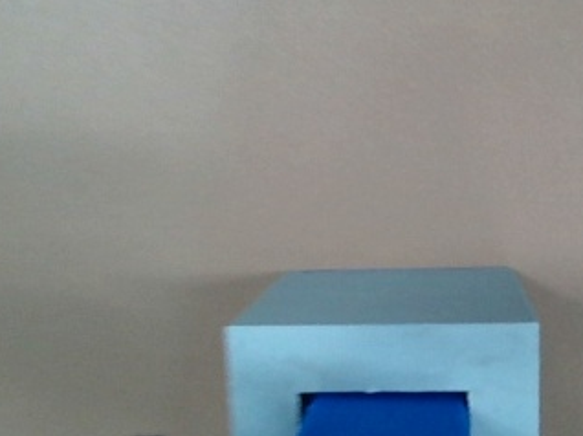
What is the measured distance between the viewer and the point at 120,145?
0.295m

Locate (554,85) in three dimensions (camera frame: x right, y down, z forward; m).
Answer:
(0.101, -0.051, 0.259)

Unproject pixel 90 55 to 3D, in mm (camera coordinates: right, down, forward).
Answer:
(-77, -64, 293)

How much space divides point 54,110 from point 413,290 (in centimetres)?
16.1

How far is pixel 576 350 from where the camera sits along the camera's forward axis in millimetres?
271

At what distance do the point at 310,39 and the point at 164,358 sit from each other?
14.3cm

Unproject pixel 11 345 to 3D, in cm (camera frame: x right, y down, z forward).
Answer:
(-11.3, 5.3, 31.5)

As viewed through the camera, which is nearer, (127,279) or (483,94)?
(483,94)

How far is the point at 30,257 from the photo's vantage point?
309mm

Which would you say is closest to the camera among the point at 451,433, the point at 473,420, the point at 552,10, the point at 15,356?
the point at 451,433

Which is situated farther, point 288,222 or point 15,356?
point 15,356

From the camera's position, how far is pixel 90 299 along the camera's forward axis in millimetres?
306

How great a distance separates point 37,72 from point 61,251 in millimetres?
72

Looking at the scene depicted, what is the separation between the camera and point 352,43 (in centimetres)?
27.2

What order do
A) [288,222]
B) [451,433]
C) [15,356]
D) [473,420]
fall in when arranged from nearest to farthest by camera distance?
[451,433] < [473,420] < [288,222] < [15,356]

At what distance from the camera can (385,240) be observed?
0.919ft

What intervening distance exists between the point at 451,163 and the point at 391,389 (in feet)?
0.332

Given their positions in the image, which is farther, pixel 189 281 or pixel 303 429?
pixel 189 281

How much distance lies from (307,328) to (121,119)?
13.3 centimetres

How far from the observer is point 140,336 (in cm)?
30.4

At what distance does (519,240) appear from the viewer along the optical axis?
0.885 feet

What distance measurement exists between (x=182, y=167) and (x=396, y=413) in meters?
0.140

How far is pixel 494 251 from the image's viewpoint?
27.2 cm
